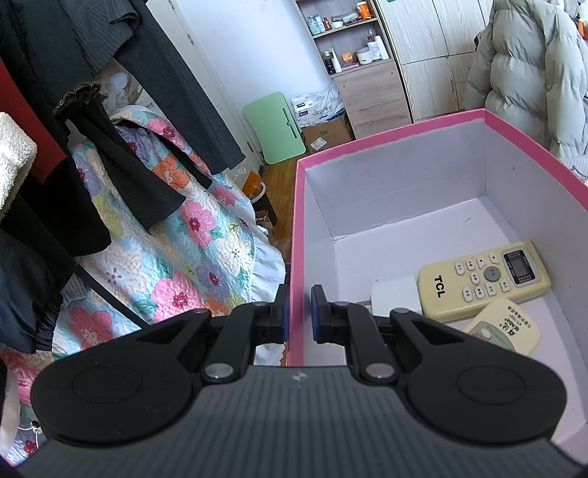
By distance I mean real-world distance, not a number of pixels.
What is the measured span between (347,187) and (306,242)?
0.337 ft

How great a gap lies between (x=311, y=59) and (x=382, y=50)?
1.870 feet

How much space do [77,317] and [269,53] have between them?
2.081 metres

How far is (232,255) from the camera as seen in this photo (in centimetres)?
98.4

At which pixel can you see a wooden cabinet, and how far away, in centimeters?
(371, 92), 165.9 centimeters

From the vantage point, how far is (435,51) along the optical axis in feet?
4.487

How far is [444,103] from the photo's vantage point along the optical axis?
160.6cm

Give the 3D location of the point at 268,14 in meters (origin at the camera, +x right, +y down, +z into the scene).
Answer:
(-0.214, -1.594, 1.585)

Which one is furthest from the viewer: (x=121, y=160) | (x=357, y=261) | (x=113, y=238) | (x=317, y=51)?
(x=317, y=51)

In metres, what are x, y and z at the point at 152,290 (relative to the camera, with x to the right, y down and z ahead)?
(-0.350, 0.153, 0.590)

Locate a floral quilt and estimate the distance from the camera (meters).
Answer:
[191, 257], 0.833 meters

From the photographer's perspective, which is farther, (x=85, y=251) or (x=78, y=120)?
(x=78, y=120)

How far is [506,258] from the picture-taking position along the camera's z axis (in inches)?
7.37

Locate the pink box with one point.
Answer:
(296, 235)

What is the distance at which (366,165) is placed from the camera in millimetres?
254

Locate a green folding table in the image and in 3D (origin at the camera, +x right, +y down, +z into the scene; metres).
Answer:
(276, 132), at (-0.176, -0.809, 2.246)

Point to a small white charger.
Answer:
(395, 300)

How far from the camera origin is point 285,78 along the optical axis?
193.9 centimetres

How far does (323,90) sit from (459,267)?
204.5cm

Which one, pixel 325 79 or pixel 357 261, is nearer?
pixel 357 261

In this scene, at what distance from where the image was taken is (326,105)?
1.907 meters

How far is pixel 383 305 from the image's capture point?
0.687 feet

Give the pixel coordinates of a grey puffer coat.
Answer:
(533, 74)
